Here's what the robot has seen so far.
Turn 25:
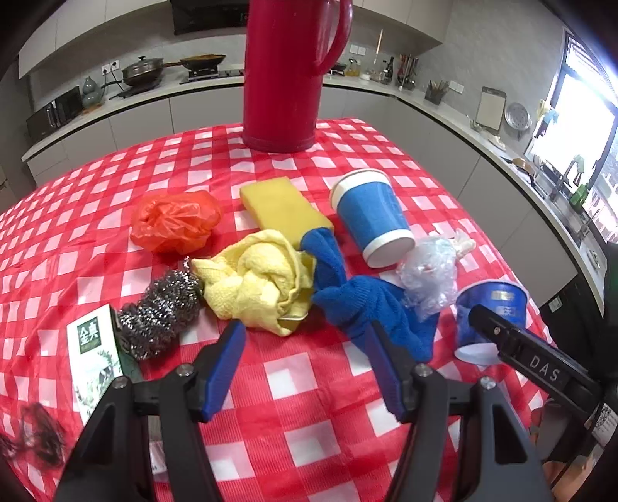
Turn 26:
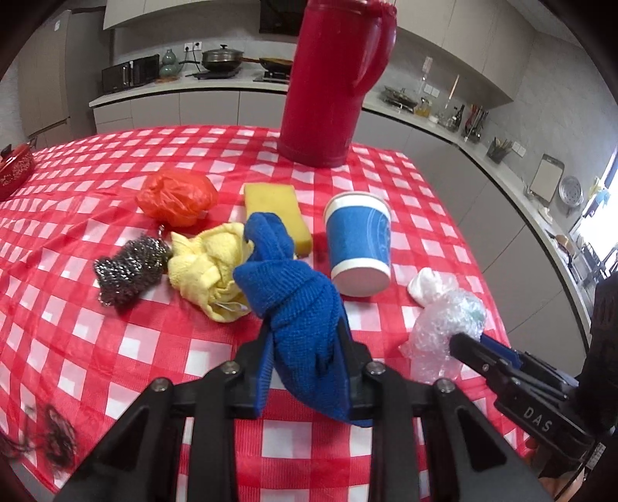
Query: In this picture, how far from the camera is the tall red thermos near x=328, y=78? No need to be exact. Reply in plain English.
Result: 0.25 metres, roughly.
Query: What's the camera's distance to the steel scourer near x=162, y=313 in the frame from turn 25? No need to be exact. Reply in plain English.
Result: I'd estimate 0.14 metres.
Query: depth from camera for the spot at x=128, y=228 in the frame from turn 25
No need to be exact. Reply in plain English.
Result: Roughly 0.22 metres.
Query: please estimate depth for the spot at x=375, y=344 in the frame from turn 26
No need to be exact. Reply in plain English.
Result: Estimated at 0.19 metres.
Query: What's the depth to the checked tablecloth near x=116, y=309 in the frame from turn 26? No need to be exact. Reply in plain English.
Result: The depth is 0.16 metres.
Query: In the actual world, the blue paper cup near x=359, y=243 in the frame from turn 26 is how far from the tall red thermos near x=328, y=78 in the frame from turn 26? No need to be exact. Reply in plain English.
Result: I get 0.25 metres.
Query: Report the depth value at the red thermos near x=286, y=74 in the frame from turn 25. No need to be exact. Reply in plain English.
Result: Approximately 0.25 metres.
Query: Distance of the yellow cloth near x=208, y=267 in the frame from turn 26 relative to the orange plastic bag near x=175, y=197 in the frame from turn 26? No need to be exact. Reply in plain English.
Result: Somewhere around 0.09 metres.
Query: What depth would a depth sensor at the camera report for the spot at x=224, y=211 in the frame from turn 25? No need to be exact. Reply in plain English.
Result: 0.25 metres from the camera.
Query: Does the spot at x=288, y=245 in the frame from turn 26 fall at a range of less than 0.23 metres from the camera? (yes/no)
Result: Yes
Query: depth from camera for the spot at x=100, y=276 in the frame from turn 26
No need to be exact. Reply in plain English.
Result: The camera is 0.14 metres from the spot at x=100, y=276 in the frame from turn 26.
